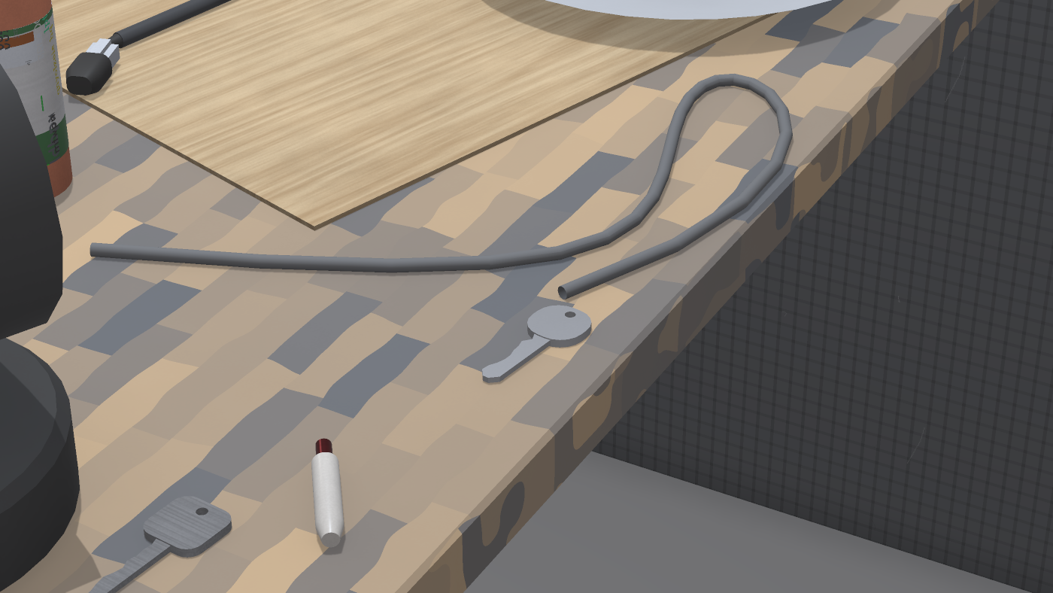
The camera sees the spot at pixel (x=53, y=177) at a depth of 914 mm.
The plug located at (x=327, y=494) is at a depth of 738 mm.
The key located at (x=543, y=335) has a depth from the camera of 827 mm.
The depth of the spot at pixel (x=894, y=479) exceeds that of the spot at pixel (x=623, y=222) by 842 mm.
